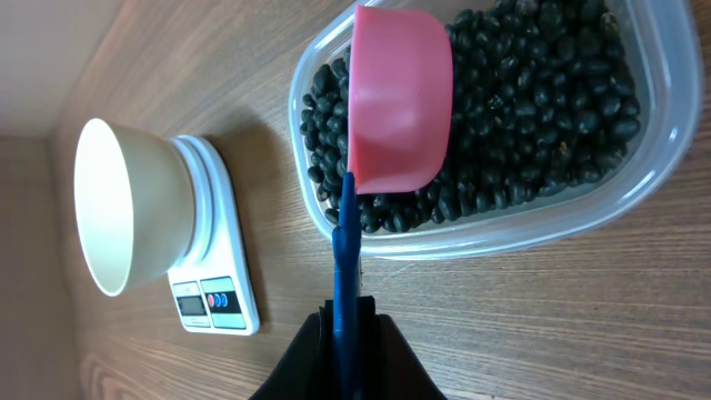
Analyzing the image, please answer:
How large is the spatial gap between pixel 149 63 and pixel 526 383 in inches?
21.59

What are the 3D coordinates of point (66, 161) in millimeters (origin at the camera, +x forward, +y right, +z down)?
(799, -640, -85)

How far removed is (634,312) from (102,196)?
1.554ft

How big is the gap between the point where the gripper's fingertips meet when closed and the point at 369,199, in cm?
8.8

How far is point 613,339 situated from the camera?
0.564ft

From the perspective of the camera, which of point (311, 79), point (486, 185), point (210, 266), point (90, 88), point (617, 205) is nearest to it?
point (617, 205)

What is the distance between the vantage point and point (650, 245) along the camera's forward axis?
0.160 m

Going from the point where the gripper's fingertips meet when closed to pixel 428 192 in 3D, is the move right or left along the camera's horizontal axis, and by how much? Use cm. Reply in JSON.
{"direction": "right", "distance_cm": 3.6}

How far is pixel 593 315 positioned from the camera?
176mm

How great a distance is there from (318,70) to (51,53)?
0.674 meters

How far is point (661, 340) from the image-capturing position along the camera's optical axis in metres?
0.161

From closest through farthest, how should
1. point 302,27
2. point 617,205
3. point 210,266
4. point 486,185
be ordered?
1. point 617,205
2. point 486,185
3. point 302,27
4. point 210,266

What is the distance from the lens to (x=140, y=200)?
0.290m

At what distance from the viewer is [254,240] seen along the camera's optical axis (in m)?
0.355

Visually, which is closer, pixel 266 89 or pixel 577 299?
pixel 577 299

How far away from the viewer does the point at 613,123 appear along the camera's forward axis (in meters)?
0.137

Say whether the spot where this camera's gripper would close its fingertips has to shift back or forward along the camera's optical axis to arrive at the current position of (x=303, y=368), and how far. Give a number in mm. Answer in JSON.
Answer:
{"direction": "back", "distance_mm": 30}

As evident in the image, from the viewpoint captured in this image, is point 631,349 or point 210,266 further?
point 210,266

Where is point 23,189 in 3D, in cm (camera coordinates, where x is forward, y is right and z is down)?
(87.0, -79.9, -2.4)

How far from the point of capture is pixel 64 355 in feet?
2.893

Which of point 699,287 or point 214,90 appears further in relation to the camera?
point 214,90

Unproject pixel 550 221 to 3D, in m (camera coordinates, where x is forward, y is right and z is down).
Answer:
(0.123, 0.068, 0.008)

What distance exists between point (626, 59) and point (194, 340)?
503 mm

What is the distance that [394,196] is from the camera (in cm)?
17.0

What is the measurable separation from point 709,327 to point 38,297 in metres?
1.166

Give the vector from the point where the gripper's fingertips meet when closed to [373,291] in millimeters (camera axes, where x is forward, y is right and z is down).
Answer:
(170, 16, 33)

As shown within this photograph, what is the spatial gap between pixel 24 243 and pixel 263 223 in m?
0.872
